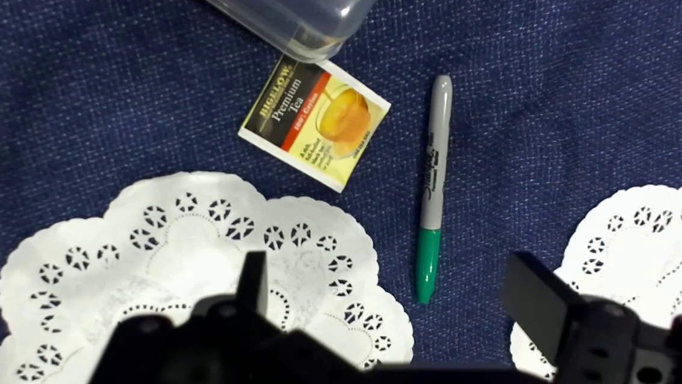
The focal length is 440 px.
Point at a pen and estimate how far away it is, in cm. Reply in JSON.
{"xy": [433, 186], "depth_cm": 24.2}
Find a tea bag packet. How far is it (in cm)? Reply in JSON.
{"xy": [315, 123], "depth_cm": 22.9}
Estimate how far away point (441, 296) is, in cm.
27.7
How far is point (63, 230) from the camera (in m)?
0.224
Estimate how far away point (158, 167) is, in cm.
22.4
